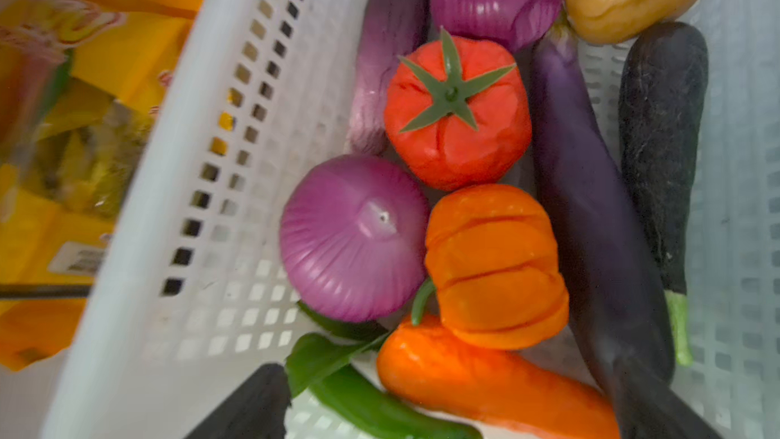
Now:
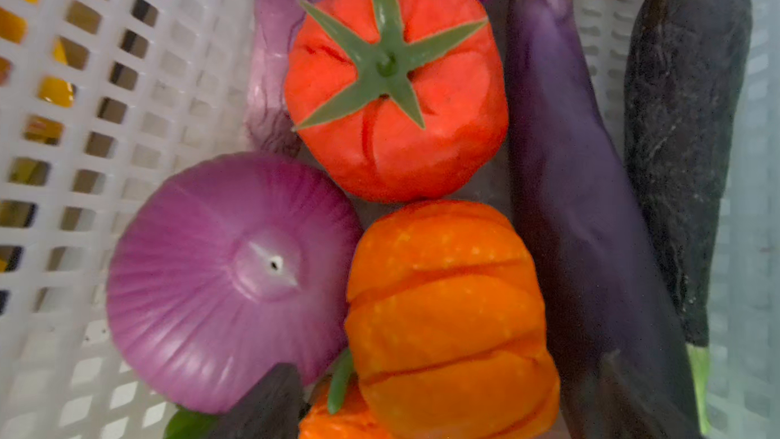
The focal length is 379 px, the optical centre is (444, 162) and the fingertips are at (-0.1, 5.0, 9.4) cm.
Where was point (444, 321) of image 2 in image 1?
[492, 246]
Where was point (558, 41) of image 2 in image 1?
[566, 77]
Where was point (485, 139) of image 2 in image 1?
[516, 140]
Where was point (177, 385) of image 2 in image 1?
[321, 294]
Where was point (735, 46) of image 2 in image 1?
[692, 78]
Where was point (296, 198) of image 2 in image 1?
[391, 182]
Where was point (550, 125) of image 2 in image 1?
[560, 134]
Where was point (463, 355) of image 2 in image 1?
[504, 267]
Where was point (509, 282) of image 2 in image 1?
[533, 226]
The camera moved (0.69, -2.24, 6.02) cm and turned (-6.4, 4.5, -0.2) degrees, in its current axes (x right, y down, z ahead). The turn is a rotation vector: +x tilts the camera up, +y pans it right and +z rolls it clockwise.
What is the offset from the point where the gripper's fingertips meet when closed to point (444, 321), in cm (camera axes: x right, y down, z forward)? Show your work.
In image 1: (492, 246)
Lens distortion: small
Without the rotation = (492, 246) rotated by (6.4, -4.5, 0.2) degrees = (461, 202)
Disparity in y = 202 - 321 = -119 px
Pixels from centre = 202 - 162 = 40 px
Depth = (focal length × move down - pixels from centre × move ahead) / disparity = (379 × (-2.24) - 40 × 6.02) / (-119) = (-848.96 - 240.8) / (-119) = -1089.76 / (-119) = 9.2 cm
Right of the camera ≈ 0.0 cm
Down from the camera ≈ 3.6 cm
Offset = (right, down, depth) - fingertips = (0.0, 3.6, 9.2) - (-0.1, 5.0, 9.4) = (0.1, -1.4, -0.2) cm
If I closed now, would that point be between the fingertips? maybe
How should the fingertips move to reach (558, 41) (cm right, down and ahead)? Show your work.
In image 1: (566, 77)
Lens distortion: small
Without the rotation = (566, 77) rotated by (6.4, -4.5, 0.2) degrees = (538, 34)
Disparity in x = 538 - 558 = -20 px
Pixels from centre = 538 - 444 = 94 px
Depth = (focal length × move right - pixels from centre × move ahead) / disparity = (379 × 0.69 - 94 × 6.02) / (-20) = (261.51 - 565.88) / (-20) = -304.37 / (-20) = 15.2 cm
Right of the camera ≈ 4.6 cm
Down from the camera ≈ -4.5 cm
Offset = (right, down, depth) - fingertips = (4.6, -4.5, 15.2) - (-0.1, 5.0, 9.4) = (4.7, -9.5, 5.8) cm
If I closed now, would that point be between the fingertips? no
